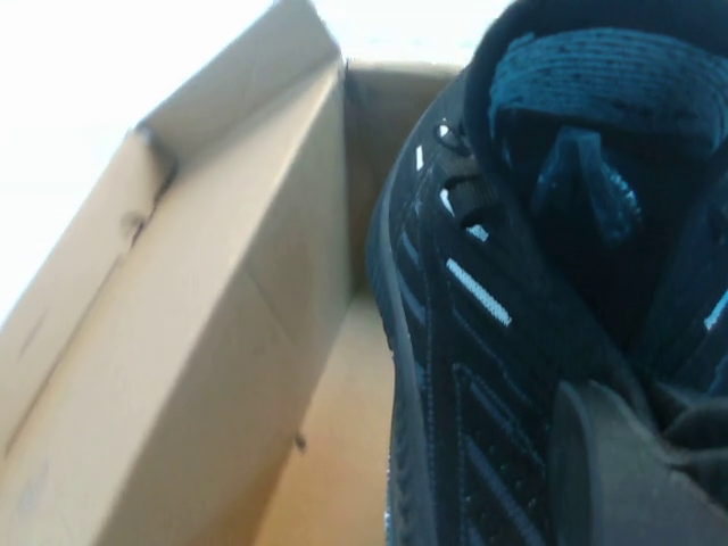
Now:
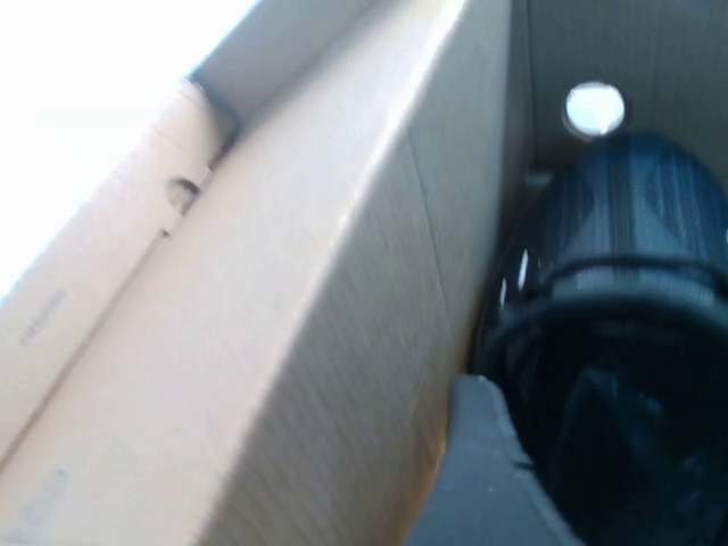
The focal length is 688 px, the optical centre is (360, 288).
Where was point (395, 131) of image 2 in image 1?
[236, 254]
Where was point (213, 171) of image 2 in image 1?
[156, 206]
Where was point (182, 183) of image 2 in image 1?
[133, 218]
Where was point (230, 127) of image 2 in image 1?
[170, 167]
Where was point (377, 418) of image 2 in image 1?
[235, 419]
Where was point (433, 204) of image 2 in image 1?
[274, 283]
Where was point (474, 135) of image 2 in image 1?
[313, 223]
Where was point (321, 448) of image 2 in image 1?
[190, 445]
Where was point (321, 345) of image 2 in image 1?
[185, 393]
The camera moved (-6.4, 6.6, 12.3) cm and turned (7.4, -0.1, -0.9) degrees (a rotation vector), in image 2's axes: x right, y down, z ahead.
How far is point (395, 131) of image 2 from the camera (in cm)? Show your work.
In image 1: (236, 254)
Lens distortion: small
Without the rotation = (236, 254) rotated by (-7.4, 0.1, 0.9) degrees = (237, 341)
Disparity in y = 341 - 131 = 210 px
Pixels from centre = 341 - 288 = 53 px
Depth = (focal length · move down - pixels from centre · move ahead) / disparity = (688 · 6.6 - 53 · 12.3) / 210 = (4540.8 - 651.9) / 210 = 3888.9 / 210 = 18.5 cm
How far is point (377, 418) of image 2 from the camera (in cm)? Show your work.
In image 1: (235, 419)
Lens distortion: small
Without the rotation = (235, 419) rotated by (-7.4, 0.1, 0.9) degrees = (229, 512)
Disparity in x = 229 - 377 = -148 px
Pixels from centre = 229 - 360 = -131 px
Depth = (focal length · move right - pixels from centre · move ahead) / disparity = (688 · (-6.4) - (-131) · 12.3) / (-148) = (-4403.2 - (-1611.3)) / (-148) = -2791.9 / (-148) = 18.9 cm
